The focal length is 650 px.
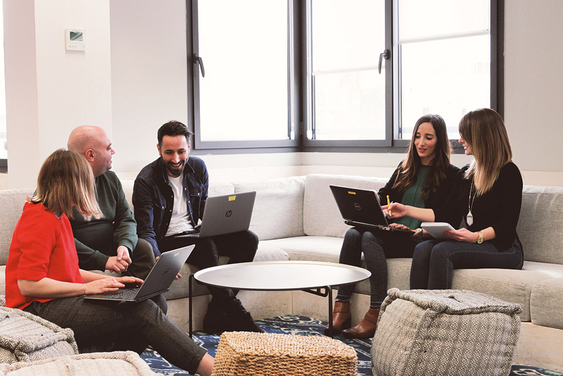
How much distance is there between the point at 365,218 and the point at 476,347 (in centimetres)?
108

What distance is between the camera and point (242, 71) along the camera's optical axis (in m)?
5.41

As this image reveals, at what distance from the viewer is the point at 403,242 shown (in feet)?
11.7

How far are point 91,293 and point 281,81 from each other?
358 centimetres

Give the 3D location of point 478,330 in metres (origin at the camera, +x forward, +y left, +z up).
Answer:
(2.66, -0.81, -0.59)

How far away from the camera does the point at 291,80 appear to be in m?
5.71

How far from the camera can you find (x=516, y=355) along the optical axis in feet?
9.86

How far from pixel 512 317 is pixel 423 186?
112cm

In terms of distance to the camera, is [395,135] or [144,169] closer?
[144,169]

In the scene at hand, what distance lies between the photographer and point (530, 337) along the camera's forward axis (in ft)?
9.70

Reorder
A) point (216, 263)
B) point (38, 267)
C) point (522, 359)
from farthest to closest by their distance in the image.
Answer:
1. point (216, 263)
2. point (522, 359)
3. point (38, 267)

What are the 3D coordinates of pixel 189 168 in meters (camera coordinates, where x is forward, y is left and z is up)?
(3.79, 0.54, 0.11)

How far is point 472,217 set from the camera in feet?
11.4

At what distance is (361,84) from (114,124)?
2031 mm

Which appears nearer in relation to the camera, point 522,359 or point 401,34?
point 522,359

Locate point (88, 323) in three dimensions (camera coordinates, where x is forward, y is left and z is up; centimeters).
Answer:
(239, 71, -50)

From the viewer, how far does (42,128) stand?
152 inches

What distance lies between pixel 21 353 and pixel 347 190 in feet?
6.40

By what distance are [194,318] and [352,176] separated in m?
1.57

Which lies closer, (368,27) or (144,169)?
(144,169)

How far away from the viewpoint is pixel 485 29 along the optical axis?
4430 millimetres

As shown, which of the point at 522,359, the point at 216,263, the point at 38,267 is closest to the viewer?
the point at 38,267

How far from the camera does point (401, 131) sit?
508 centimetres
